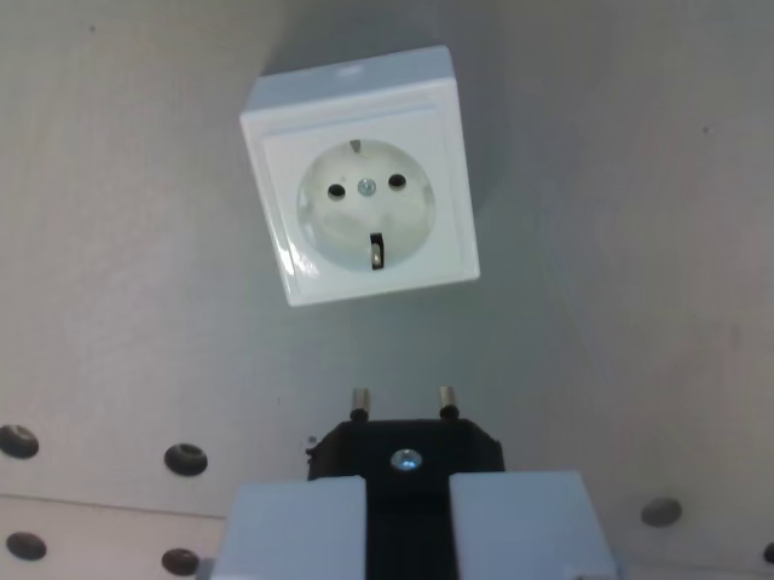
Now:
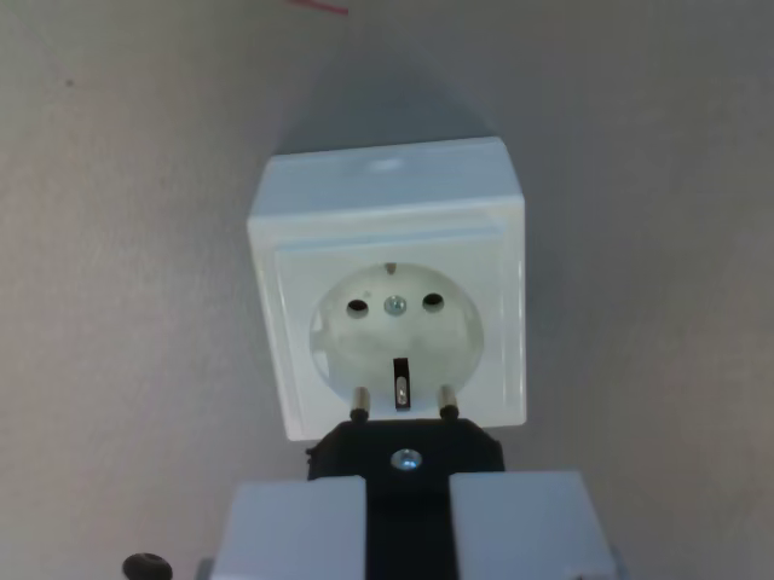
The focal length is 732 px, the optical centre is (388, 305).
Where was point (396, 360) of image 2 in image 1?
[372, 235]
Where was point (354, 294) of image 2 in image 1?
[333, 179]
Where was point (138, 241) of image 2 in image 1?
[154, 160]
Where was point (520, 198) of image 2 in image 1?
[453, 80]
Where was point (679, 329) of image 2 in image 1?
[615, 206]
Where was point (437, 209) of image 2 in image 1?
[388, 93]
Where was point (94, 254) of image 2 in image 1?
[119, 174]
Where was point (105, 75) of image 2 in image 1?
[118, 18]
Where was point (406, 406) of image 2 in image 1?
[380, 267]
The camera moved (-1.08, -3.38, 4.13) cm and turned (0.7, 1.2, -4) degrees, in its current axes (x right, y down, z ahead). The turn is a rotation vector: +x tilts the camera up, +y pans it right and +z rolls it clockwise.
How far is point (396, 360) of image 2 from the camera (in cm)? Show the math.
Match in image 1: (372, 235)
Lens distortion: small
With the camera's turn undone = (372, 235) rotated by (-0.7, -1.2, 4) degrees = (361, 242)
Disparity in y = 242 − 360 = -118 px
Pixels from centre = 242 − 305 = -63 px
Depth = (focal length × move down − pixels from centre × move ahead) / disparity = (732 × (-3.38) − (-63) × 4.13) / (-118) = (-2474.16 − (-260.19)) / (-118) = -2213.97 / (-118) = 18.8 cm
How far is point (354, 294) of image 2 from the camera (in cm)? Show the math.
Match in image 1: (333, 179)
Lens distortion: small
With the camera's turn undone = (333, 179) rotated by (-0.7, -1.2, 4) degrees = (326, 184)
Disparity in y = 184 − 294 = -110 px
Pixels from centre = 184 − 305 = -121 px
Depth = (focal length × move down − pixels from centre × move ahead) / disparity = (732 × (-3.38) − (-121) × 4.13) / (-110) = (-2474.16 − (-499.73)) / (-110) = -1974.43 / (-110) = 17.9 cm
